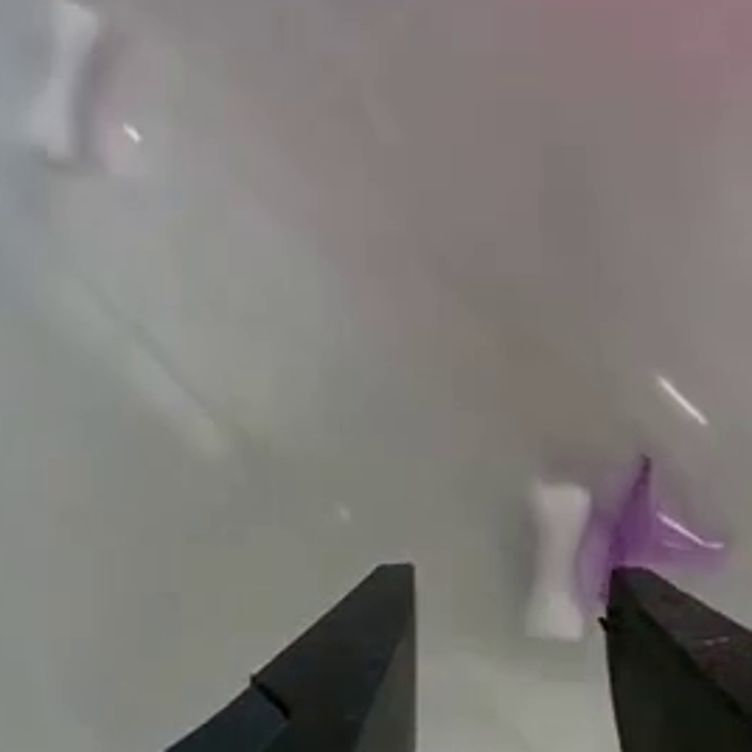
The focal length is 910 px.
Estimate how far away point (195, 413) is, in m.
0.150
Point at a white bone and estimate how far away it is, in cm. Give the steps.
Position in the image: (556, 556)
Opposite edges: (553, 638), (560, 484)
Size in pixels = √((560 - 553)² + (638 - 484)²) = 154 px
Physical size ≈ 2.5 cm
Distance from the camera = focal length × physical size / size in pixels = 910 × 2.5 / 154 = 14.8 cm
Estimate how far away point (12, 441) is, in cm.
15.1
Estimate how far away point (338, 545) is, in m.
0.150
